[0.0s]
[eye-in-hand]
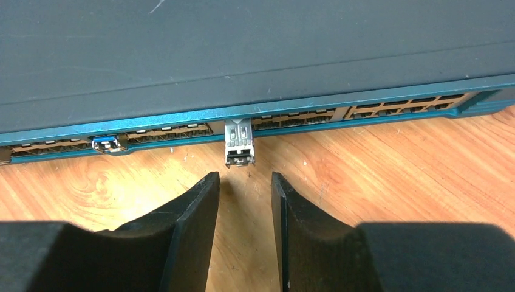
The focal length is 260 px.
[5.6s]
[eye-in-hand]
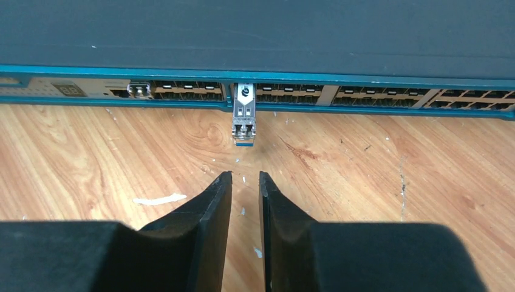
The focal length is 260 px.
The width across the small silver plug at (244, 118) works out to 1.3 centimeters.
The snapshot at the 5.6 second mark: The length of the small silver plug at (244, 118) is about 3.9 centimeters.
